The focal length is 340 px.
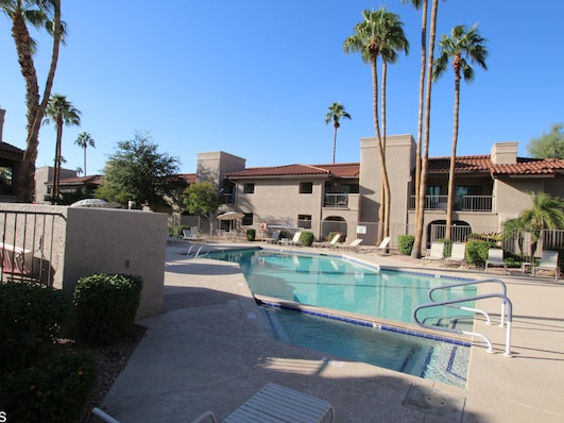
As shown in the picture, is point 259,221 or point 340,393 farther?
point 259,221

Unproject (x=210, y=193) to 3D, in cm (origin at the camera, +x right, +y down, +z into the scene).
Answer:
(-611, -149, 2860)

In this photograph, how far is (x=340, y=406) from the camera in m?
3.39

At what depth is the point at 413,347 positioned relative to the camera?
6.04 meters

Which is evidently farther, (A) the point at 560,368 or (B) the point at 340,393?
(A) the point at 560,368

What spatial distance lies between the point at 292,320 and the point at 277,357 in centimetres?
291

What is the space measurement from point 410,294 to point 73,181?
3864 centimetres

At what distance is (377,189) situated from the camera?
25201 mm

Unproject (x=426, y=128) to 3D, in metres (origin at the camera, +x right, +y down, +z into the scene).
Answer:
(7.62, -4.41, 18.18)

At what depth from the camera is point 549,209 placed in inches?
593

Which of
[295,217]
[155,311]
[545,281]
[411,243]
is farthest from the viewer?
[295,217]

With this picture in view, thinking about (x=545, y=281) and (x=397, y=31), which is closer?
(x=545, y=281)

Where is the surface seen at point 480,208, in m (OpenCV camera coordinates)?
(13.15, -0.17, 22.95)

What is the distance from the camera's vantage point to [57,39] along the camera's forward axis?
13210 mm

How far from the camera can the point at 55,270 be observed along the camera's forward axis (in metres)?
4.71

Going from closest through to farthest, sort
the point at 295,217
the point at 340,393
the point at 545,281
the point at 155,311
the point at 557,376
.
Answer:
the point at 340,393
the point at 557,376
the point at 155,311
the point at 545,281
the point at 295,217

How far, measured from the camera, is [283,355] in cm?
455

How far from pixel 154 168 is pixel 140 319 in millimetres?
26638

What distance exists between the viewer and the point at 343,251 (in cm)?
2214

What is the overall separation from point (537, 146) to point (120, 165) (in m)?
47.6

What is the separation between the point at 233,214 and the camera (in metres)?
26.8

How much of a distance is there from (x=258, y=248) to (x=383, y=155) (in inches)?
408

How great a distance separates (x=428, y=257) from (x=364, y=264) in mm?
3194
